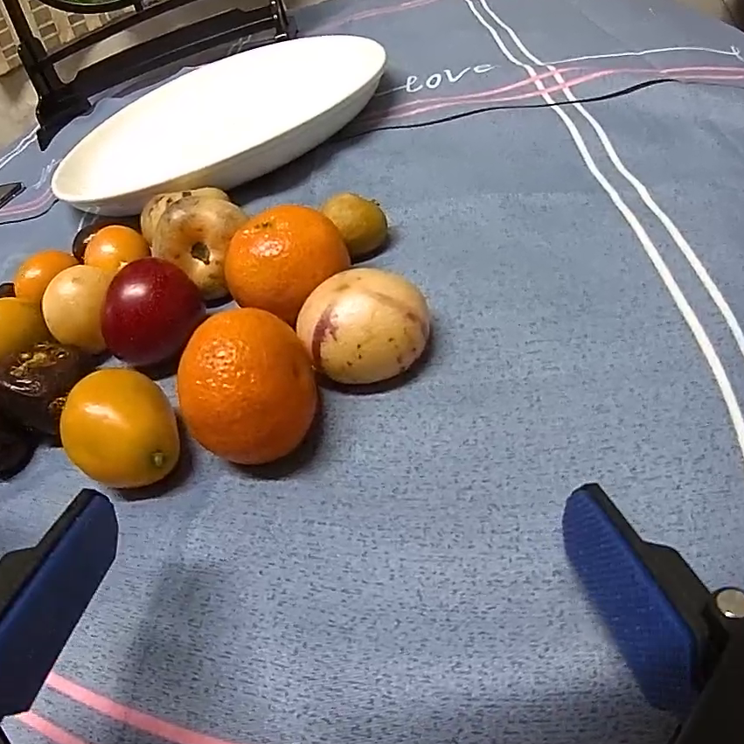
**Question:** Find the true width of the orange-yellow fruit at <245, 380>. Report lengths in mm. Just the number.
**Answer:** 38

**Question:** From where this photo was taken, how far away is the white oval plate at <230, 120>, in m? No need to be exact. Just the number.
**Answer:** 0.38

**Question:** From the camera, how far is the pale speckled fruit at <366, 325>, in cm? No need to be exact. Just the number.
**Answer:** 16

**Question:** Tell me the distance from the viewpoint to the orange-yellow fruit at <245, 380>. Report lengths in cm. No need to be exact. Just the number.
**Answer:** 14

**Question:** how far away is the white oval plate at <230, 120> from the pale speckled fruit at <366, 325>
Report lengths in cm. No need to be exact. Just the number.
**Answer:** 30

